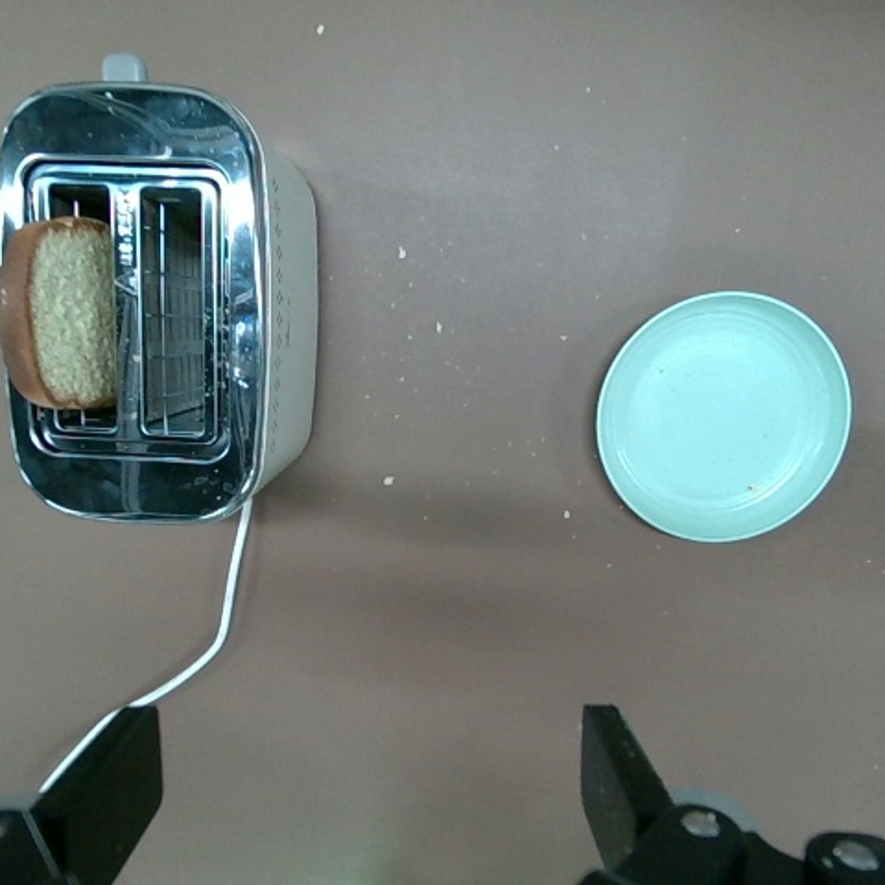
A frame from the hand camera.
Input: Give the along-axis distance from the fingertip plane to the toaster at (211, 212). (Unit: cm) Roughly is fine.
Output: 24 cm
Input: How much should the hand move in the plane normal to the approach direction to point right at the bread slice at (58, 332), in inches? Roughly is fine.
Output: Left: 7 in and up: 4 in
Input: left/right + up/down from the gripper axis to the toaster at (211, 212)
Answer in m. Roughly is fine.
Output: Left: 0.10 m and up: 0.17 m
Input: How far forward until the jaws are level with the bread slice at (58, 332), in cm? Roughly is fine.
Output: 22 cm
